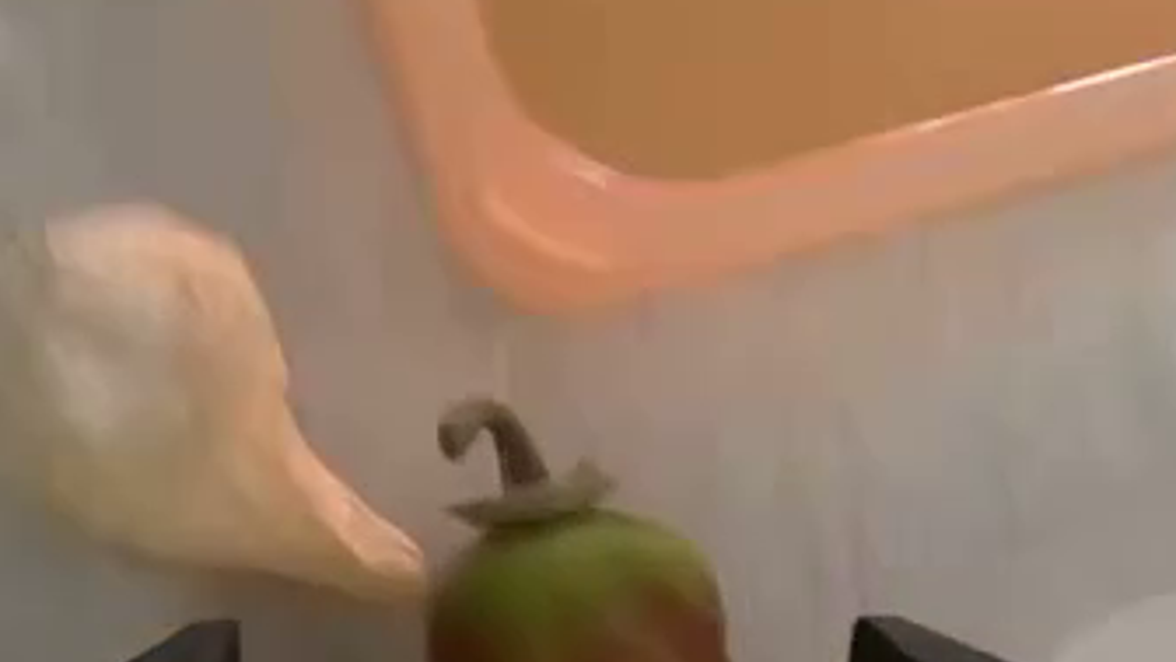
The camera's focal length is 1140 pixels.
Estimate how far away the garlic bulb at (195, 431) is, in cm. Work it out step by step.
True size ~ 3.3 cm
Edge pixels: (63, 513), (289, 374)
Apparent size = sqrt((289 - 63)**2 + (513 - 374)**2) = 265 px
Depth = focal length * true size / apparent size = 1140 * 3.3 / 265 = 14.2 cm
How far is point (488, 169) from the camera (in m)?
0.182
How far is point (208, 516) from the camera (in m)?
0.146
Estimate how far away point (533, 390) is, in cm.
17.8
